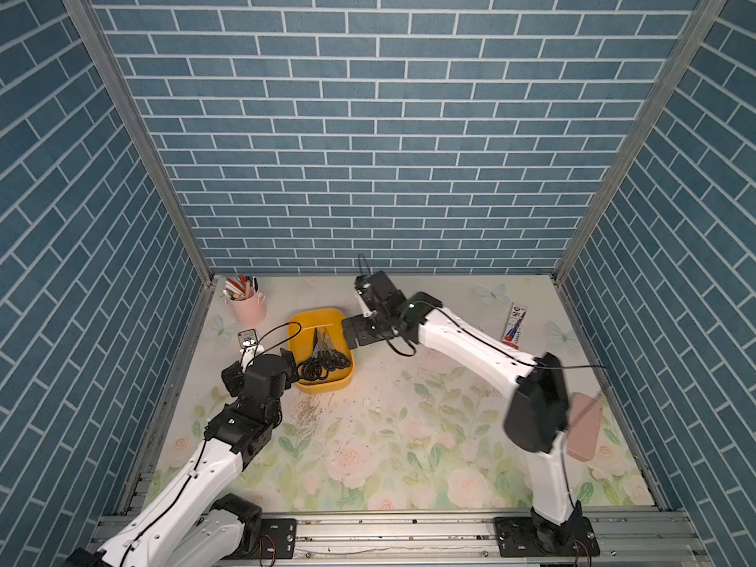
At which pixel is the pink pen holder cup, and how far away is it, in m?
(251, 311), 1.071 m
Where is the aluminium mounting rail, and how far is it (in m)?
(646, 536), 0.776 m
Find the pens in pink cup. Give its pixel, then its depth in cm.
(241, 287), 106.2 cm
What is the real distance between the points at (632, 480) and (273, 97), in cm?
119.1
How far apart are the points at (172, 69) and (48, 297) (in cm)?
53.5
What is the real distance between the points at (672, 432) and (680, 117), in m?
0.687
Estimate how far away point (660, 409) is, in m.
0.851
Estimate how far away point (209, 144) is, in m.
0.928
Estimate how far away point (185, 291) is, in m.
1.143
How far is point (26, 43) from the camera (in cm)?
60.5
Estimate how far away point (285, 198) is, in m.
1.046
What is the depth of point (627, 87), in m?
0.834
